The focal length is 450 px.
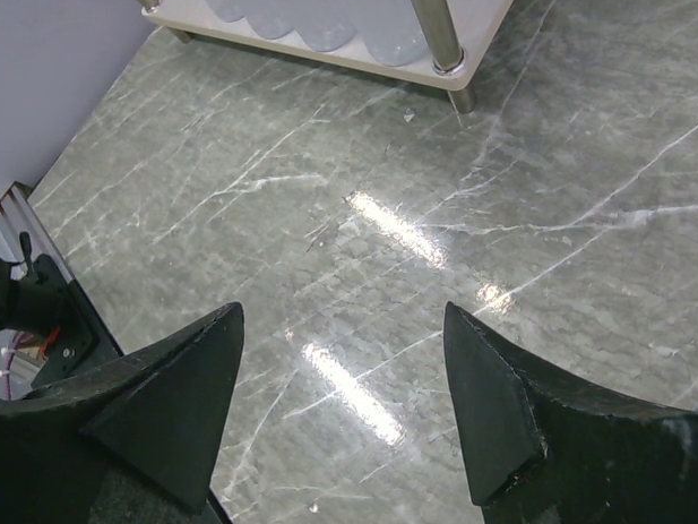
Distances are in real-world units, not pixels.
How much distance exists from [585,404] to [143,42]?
888 millimetres

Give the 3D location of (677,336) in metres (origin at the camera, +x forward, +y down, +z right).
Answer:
(0.313, 0.054, 0.236)

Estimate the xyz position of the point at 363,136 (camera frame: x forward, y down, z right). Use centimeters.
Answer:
(48.0, -13.6, 1.6)

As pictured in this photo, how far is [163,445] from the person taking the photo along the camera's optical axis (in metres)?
0.091

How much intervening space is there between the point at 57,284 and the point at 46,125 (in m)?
0.300

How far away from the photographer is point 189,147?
596mm

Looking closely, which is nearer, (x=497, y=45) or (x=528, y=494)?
(x=528, y=494)

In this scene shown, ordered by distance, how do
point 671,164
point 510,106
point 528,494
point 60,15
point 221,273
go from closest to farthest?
point 528,494 → point 671,164 → point 510,106 → point 221,273 → point 60,15

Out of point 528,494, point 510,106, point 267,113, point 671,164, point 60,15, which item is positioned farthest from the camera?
point 60,15

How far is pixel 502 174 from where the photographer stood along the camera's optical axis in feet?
1.318

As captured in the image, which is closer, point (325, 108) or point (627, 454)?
point (627, 454)

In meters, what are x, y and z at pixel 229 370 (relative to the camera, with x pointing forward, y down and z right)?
(0.134, 0.033, -0.036)

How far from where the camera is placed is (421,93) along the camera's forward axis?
46.4cm

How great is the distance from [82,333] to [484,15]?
0.579m

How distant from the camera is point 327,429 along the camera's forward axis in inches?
15.93

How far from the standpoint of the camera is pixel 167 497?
0.306 feet

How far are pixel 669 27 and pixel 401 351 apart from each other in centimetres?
36.6

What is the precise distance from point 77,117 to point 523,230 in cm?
75.4

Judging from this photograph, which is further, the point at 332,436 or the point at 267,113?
the point at 267,113

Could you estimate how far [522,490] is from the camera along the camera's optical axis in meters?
0.077

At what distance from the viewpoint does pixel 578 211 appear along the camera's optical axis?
1.199 feet

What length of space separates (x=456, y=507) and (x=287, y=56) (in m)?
0.531

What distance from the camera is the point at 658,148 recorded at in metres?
0.353
